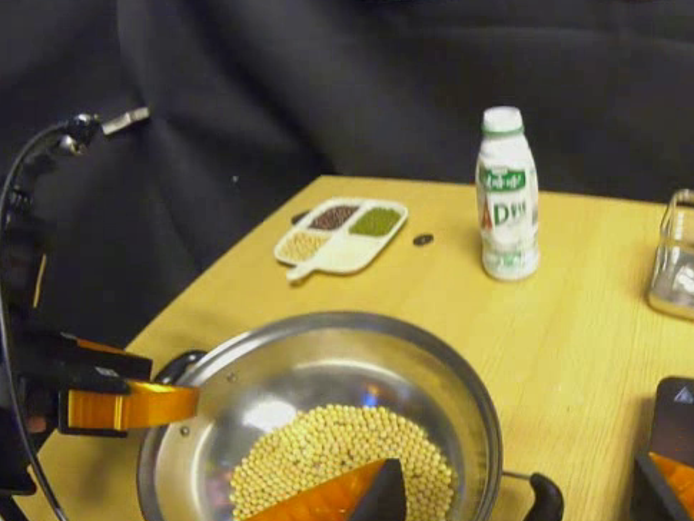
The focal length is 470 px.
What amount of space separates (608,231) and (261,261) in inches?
19.65

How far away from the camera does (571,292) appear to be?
45.9cm

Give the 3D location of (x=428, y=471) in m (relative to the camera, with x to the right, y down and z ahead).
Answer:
(0.050, 0.182, 0.316)

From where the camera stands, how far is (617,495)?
255mm

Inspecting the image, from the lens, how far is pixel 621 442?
0.956 ft

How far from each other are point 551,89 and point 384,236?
1.214 feet

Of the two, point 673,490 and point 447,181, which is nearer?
point 673,490

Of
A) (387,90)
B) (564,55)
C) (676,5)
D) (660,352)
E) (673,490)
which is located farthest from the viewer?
(387,90)

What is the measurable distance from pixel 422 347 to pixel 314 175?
61.9cm

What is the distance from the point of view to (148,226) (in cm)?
96.8

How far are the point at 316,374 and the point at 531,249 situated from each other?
0.909 ft

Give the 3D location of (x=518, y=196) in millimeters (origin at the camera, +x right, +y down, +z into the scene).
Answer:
(169, -74, 434)

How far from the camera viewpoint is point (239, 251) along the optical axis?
0.74 m

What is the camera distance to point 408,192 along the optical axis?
0.77m

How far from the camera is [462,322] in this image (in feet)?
1.55

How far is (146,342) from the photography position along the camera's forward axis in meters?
0.59

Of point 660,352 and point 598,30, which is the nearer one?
point 660,352

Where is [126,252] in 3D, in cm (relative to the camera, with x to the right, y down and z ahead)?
(-54.0, -2.2, 101.0)

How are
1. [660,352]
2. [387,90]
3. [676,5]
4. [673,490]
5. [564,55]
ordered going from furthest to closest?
[387,90] → [564,55] → [676,5] → [660,352] → [673,490]

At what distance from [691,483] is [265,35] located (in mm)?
851

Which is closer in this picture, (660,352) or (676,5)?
(660,352)

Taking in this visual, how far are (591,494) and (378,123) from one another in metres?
0.70

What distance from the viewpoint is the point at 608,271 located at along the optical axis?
0.47m
